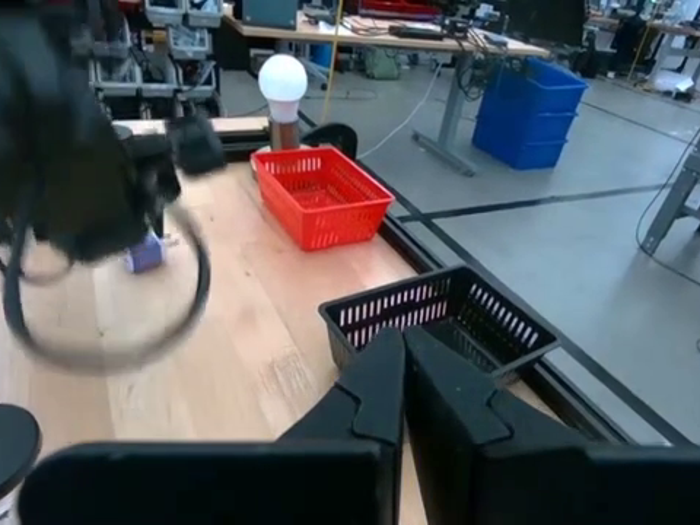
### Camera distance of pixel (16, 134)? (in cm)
20.1 cm.

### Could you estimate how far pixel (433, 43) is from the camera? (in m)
2.360 m.

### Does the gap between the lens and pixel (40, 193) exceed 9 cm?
Yes.

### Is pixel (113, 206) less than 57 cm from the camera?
Yes.

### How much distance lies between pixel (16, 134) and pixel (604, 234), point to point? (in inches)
107.0 in.

